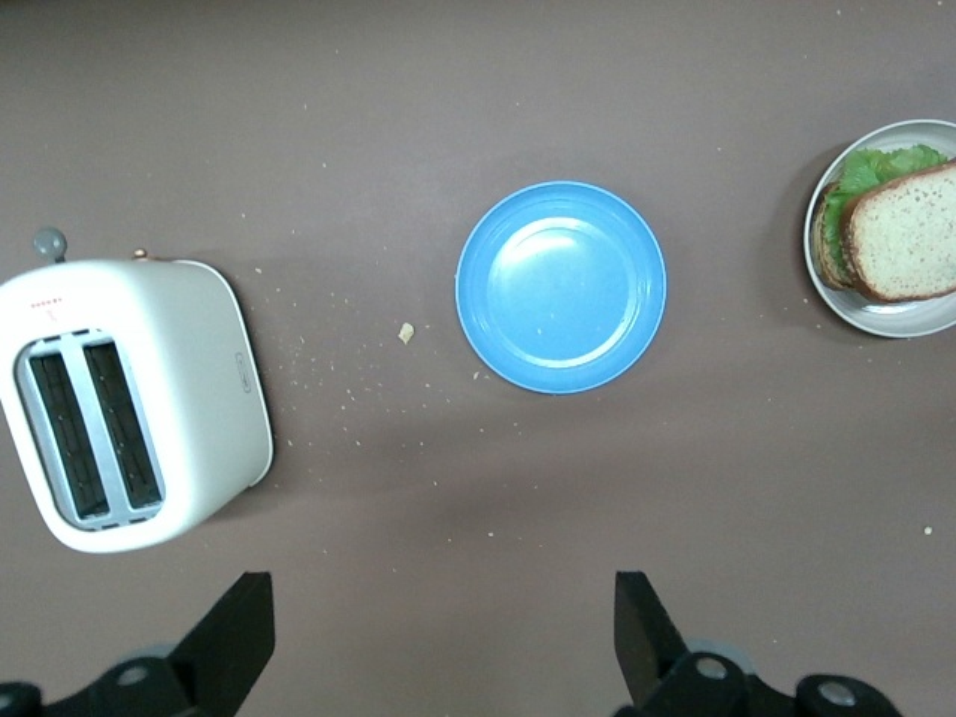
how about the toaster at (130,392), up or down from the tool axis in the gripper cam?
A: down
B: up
B
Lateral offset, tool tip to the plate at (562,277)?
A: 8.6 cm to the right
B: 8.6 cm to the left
A
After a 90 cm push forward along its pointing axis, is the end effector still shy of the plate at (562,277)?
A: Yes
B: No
B
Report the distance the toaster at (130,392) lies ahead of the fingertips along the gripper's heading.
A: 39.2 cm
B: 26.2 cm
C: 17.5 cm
B
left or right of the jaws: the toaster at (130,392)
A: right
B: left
B
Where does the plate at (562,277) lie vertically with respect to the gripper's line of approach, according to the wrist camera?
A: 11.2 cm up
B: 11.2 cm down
A
